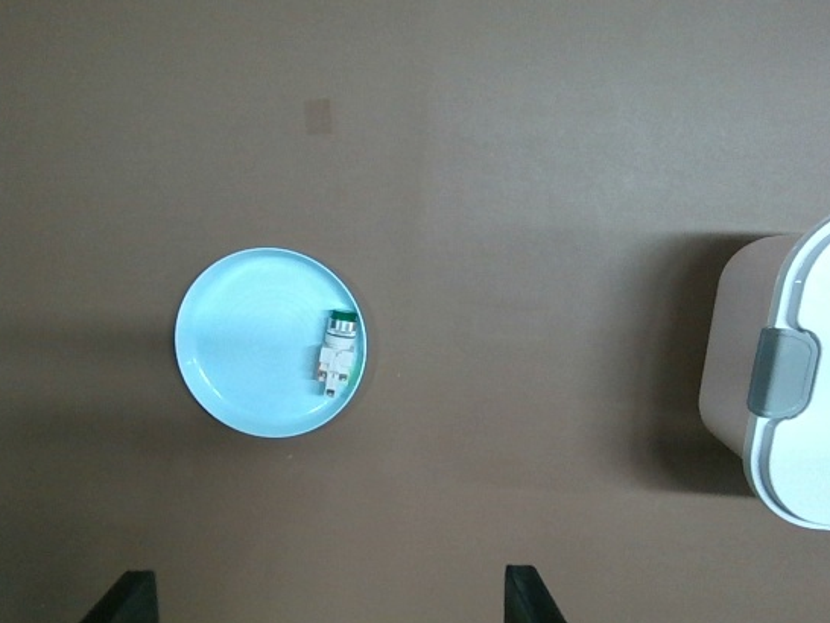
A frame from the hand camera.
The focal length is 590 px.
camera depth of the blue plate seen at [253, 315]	575 mm
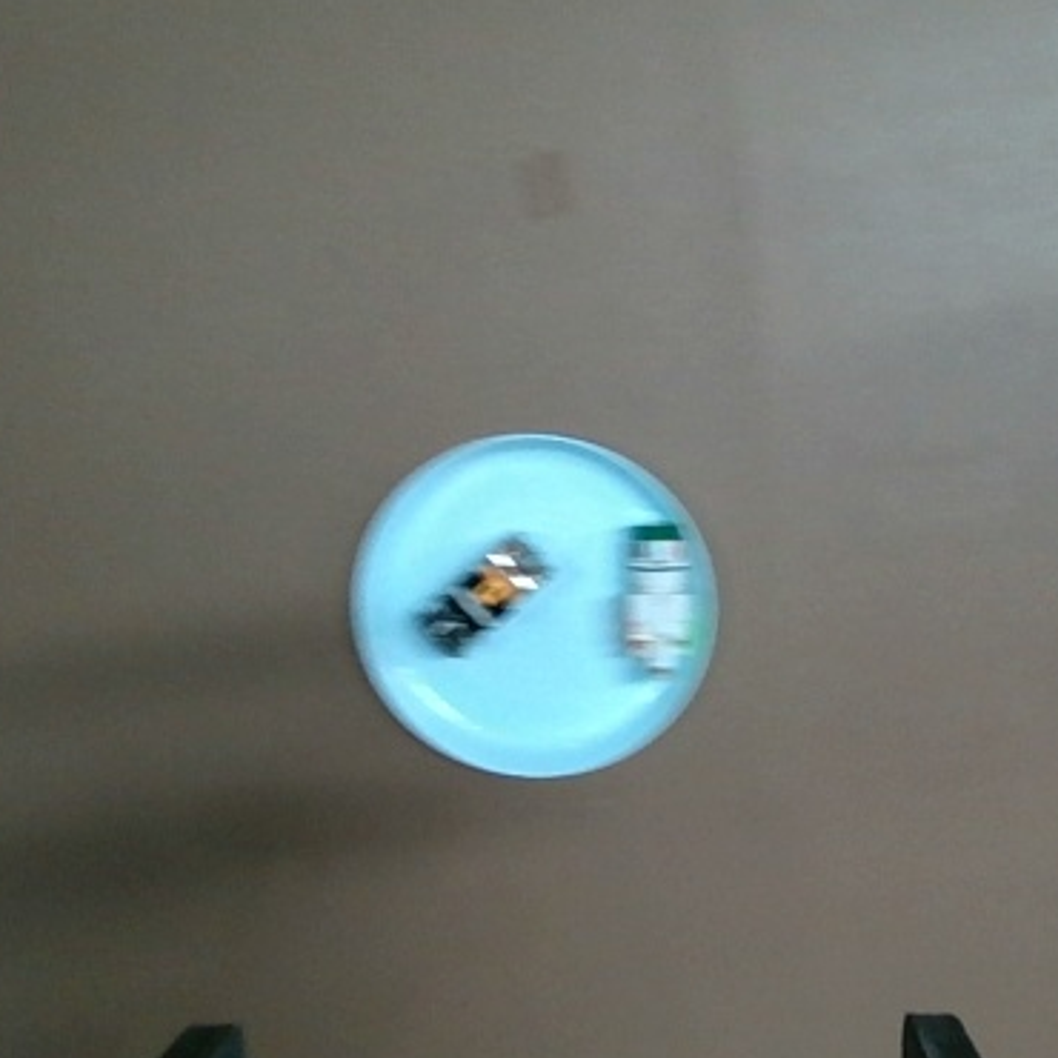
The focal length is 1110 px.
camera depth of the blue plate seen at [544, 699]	614 mm
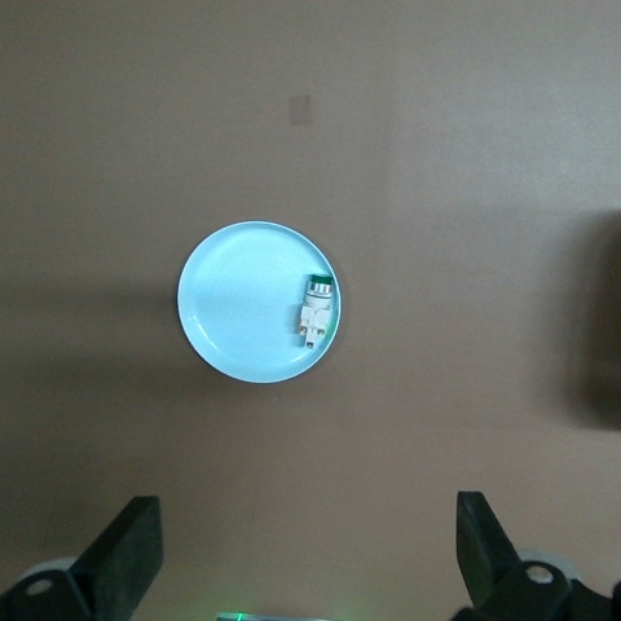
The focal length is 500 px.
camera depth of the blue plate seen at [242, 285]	577 mm
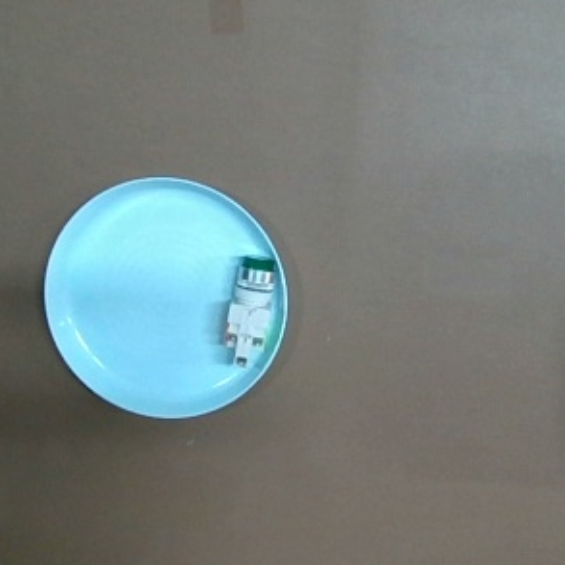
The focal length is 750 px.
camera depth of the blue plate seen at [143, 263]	575 mm
